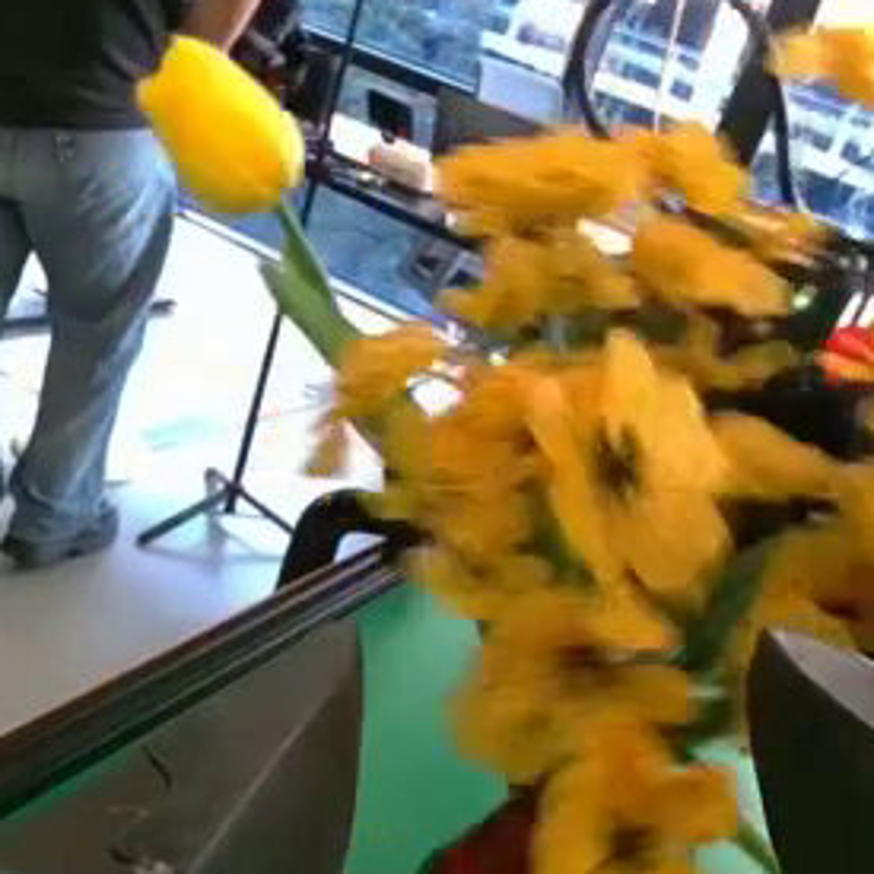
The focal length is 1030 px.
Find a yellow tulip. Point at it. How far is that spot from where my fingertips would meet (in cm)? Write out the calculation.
Where the fingertips would meet: pixel (538, 670), depth ≈ 11.0 cm
Yellow tulip: pixel (224, 128), depth ≈ 26.5 cm
Ahead = object depth − fingertip depth = 26.5 − 11.0 = 15.5 cm
Right of the fingertips ≈ -6.7 cm
Down from the fingertips ≈ -11.3 cm
Straight-line distance = √(ahead² + right² + down²) = √(15.5² + (-6.7)² + (-11.3)²) = 20.3 cm
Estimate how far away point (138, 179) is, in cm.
155.9
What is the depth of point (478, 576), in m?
0.210
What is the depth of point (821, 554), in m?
0.199
